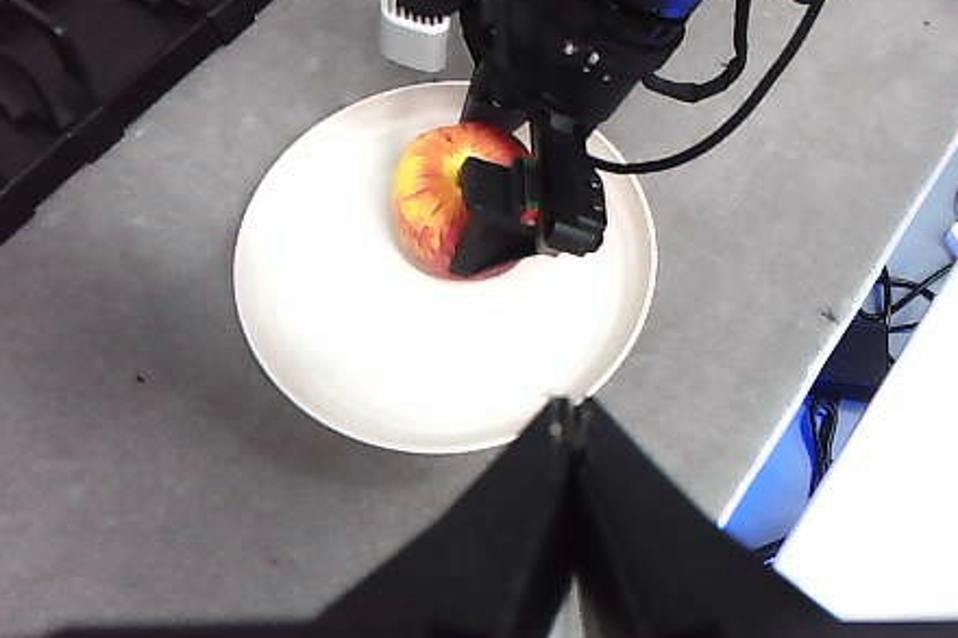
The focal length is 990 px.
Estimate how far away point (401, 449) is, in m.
0.429
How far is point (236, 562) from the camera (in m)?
0.427
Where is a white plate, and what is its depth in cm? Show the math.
Pixel: (412, 360)
Endpoints: (264, 181), (610, 374)
Apparent span = √((610 − 264)² + (374 − 181)²) = 396 px
True span ≈ 19.4 cm
Distance = focal length × true span / apparent span = 990 × 19.4 / 396 = 48.5 cm
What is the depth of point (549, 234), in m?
0.407
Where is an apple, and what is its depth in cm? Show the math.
Pixel: (427, 205)
Endpoints: (410, 258), (481, 123)
Apparent span = √((481 − 410)² + (258 − 123)²) = 153 px
True span ≈ 7.5 cm
Distance = focal length × true span / apparent span = 990 × 7.5 / 153 = 48.5 cm
